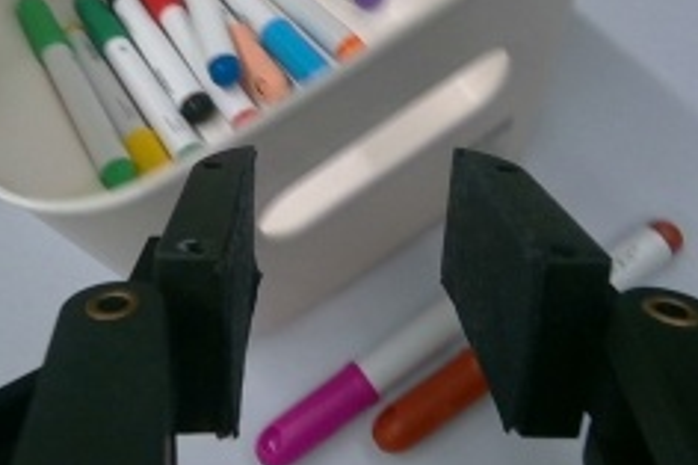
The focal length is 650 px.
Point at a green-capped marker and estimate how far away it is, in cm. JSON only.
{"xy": [99, 140], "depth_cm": 28.7}
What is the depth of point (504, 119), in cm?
21.4
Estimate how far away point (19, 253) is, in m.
0.298
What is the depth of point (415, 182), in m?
0.210
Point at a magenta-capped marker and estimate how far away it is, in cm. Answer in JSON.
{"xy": [329, 407], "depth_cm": 22.9}
